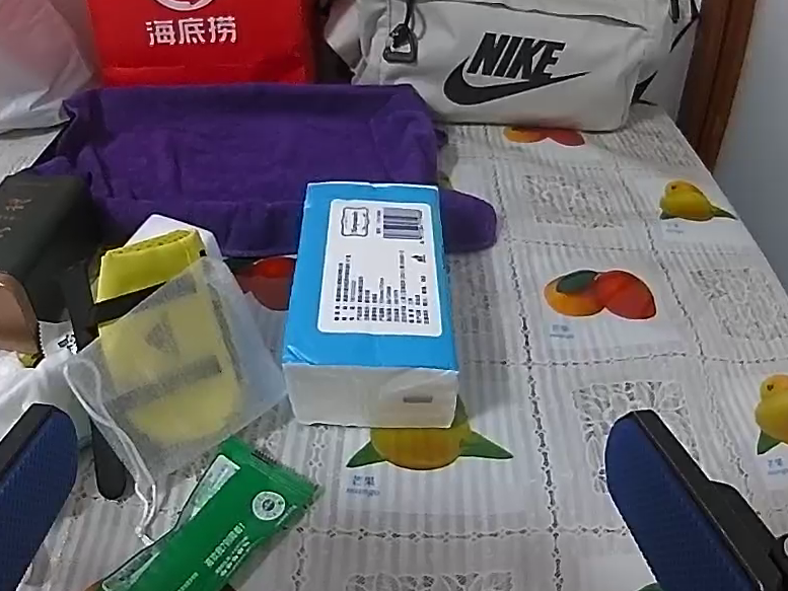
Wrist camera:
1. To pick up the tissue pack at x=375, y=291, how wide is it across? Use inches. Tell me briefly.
Width-wise, the tissue pack at x=375, y=291 comes in at 3 inches.
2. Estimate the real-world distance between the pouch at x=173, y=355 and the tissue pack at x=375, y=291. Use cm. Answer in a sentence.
From the pouch at x=173, y=355 to the tissue pack at x=375, y=291 it is 11 centimetres.
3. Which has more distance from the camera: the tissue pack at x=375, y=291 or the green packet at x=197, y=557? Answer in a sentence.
Between the green packet at x=197, y=557 and the tissue pack at x=375, y=291, the greater distance from the camera belongs to the tissue pack.
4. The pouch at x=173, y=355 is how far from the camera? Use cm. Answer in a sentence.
From the lens, the pouch at x=173, y=355 is about 32 centimetres away.
